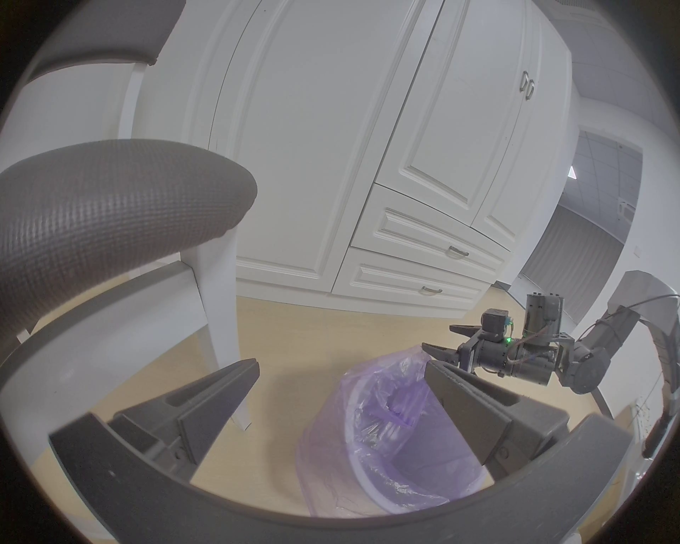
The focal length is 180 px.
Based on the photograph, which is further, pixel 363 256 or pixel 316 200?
pixel 363 256

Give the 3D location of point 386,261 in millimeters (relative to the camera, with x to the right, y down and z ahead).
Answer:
(150, -33, 572)

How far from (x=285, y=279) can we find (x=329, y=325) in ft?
0.692

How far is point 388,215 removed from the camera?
0.479m

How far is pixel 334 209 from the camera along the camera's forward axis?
0.451 metres

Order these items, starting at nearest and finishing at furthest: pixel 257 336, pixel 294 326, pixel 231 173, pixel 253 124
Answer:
pixel 231 173 < pixel 253 124 < pixel 257 336 < pixel 294 326

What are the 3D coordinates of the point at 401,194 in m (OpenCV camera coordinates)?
(0.164, -0.208, 0.451)

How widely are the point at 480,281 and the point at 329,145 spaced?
841 millimetres

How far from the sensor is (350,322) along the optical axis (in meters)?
0.646

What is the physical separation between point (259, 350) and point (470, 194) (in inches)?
30.64

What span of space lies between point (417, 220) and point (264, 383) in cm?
59.2

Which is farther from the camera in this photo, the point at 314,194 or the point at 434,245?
the point at 434,245

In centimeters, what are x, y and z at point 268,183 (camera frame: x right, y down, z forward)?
(-16.5, -20.6, 38.6)

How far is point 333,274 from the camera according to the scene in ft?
1.860

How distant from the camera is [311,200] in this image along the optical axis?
428 millimetres

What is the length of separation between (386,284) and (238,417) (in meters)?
0.559

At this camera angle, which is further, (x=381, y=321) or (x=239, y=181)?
(x=381, y=321)

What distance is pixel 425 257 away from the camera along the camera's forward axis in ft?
1.907

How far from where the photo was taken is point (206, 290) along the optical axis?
88 mm

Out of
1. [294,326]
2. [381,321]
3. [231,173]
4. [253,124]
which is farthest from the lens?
[381,321]

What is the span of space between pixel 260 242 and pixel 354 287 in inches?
12.99

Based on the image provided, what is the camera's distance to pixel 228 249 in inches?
3.55

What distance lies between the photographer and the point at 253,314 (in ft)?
1.734
